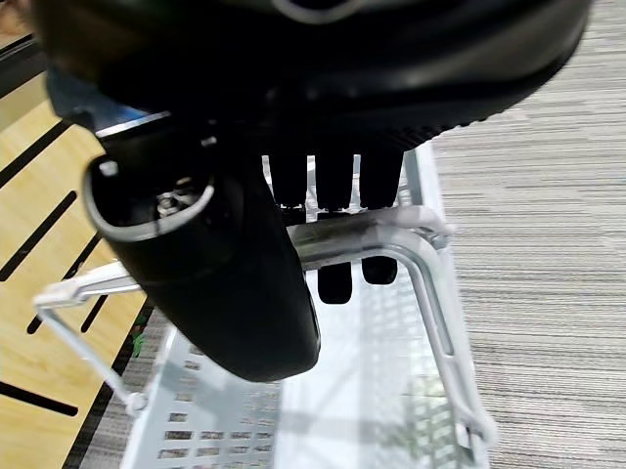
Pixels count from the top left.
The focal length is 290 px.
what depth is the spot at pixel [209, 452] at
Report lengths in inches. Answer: Roughly 11 inches from the viewpoint.
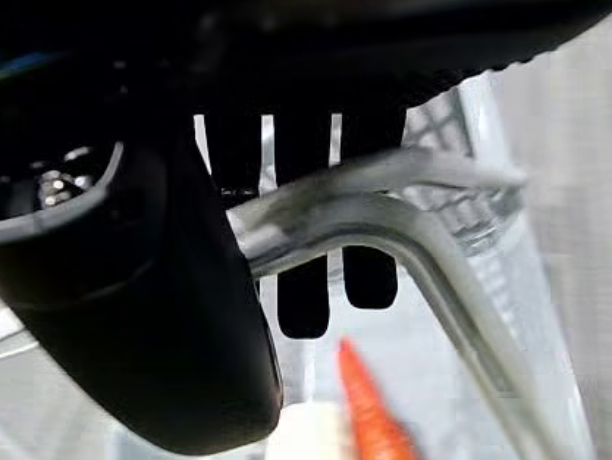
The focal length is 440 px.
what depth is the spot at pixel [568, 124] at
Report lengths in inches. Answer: Roughly 30 inches from the viewpoint.
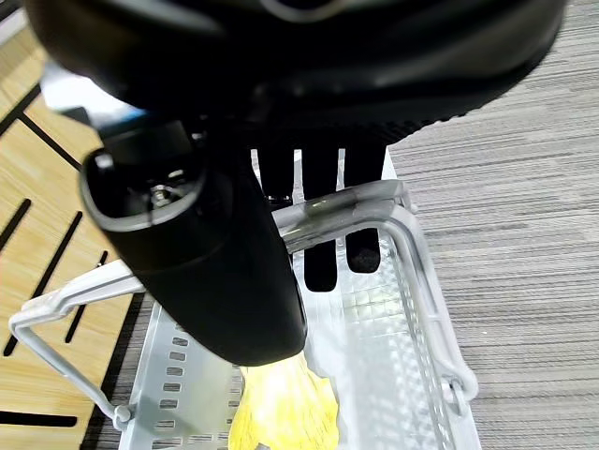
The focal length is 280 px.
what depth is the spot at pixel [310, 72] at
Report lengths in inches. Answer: Roughly 2 inches from the viewpoint.
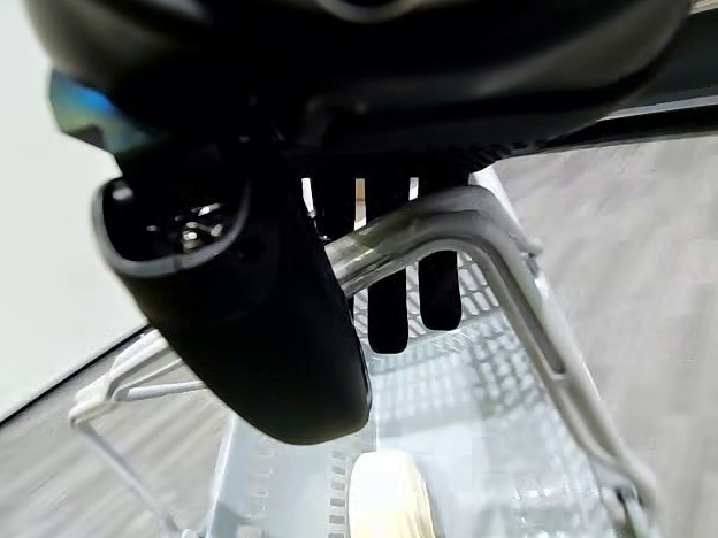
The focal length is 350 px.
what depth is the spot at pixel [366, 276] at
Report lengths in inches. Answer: Roughly 3 inches from the viewpoint.
